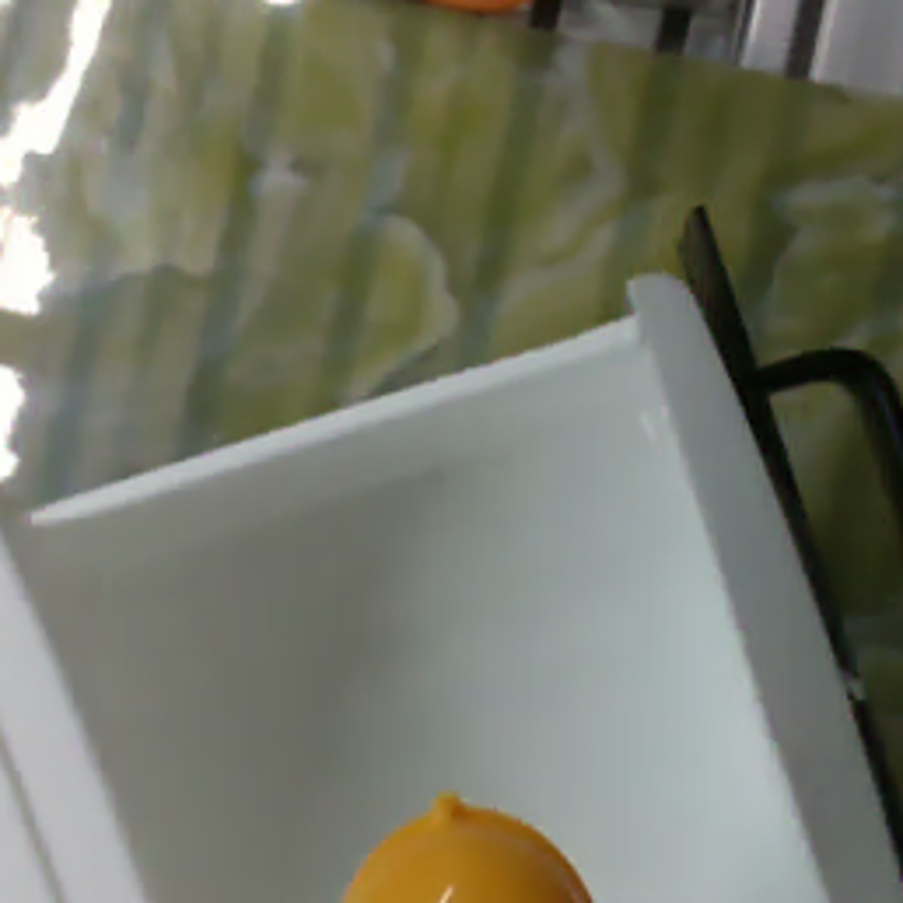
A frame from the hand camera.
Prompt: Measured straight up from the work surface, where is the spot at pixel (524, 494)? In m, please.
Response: about 0.108 meters

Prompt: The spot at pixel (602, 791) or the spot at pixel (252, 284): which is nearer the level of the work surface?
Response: the spot at pixel (252, 284)

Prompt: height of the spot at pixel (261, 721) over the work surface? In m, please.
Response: about 0.109 meters

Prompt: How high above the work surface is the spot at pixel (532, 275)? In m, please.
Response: about 0.000 meters

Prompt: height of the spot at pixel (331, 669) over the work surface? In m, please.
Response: about 0.106 meters

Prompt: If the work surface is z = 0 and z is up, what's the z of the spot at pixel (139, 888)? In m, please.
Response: about 0.198 meters

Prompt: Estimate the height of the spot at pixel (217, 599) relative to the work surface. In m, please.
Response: about 0.113 meters

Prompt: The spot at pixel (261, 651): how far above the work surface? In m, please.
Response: about 0.110 meters

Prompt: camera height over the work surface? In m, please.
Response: about 0.475 meters

